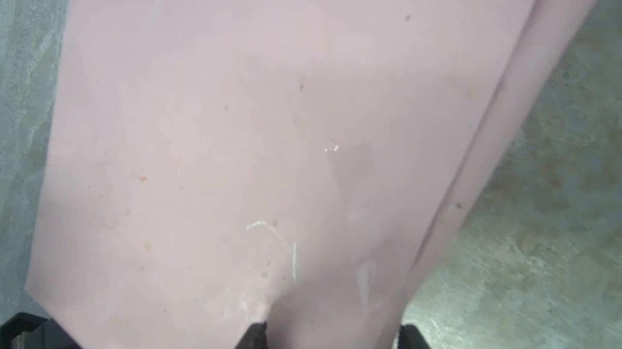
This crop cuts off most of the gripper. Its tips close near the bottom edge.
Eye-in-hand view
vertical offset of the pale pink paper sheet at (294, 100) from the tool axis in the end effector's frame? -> Up 0.059 metres
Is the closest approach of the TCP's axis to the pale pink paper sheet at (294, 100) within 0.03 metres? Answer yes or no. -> No
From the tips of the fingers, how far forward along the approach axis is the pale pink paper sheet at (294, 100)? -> 0.026 metres
